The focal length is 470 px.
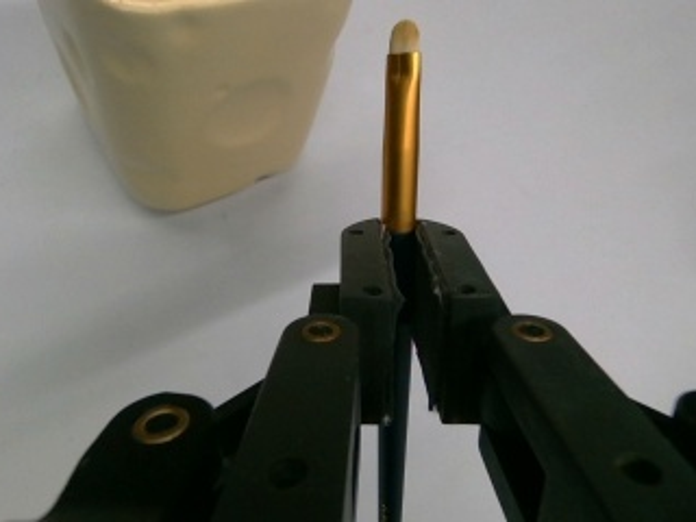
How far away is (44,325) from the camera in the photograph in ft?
0.58

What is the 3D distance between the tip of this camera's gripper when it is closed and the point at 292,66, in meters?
0.09

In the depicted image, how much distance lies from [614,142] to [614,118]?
2.1 centimetres

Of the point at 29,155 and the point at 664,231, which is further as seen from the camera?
the point at 664,231

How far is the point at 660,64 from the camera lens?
0.35 meters

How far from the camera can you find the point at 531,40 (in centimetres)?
31.6

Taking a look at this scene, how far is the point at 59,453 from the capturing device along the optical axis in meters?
0.17

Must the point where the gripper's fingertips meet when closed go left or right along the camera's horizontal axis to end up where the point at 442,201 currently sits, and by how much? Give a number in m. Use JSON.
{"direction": "right", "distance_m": 0.035}

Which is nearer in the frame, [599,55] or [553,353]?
[553,353]

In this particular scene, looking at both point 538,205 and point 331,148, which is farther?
point 538,205

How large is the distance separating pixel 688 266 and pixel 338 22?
0.869 feet

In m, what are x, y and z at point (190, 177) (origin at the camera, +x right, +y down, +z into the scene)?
(-0.060, -0.032, 0.184)

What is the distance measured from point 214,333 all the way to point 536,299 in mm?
160

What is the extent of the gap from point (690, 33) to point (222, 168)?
1.357ft

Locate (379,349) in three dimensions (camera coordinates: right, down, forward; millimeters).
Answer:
(5, 15, 80)

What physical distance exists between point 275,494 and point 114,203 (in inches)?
7.23

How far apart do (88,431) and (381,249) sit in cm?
13.7

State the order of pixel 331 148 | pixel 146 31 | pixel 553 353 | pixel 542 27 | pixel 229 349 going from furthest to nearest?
pixel 542 27 → pixel 331 148 → pixel 229 349 → pixel 146 31 → pixel 553 353

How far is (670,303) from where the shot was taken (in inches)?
10.57

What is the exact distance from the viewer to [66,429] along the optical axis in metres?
0.17

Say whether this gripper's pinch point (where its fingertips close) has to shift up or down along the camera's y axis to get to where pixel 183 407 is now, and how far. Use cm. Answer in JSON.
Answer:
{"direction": "down", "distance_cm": 1.7}

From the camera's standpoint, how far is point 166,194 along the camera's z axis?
18.9 cm

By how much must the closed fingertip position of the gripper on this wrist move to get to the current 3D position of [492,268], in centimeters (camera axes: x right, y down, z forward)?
(6.0, 0.2, 13.0)

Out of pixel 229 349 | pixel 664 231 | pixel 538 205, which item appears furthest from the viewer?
pixel 664 231

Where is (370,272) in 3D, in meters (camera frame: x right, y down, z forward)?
(0.004, 0.002, 0.088)

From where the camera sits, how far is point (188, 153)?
0.17m

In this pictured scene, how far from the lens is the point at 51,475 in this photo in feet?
0.53
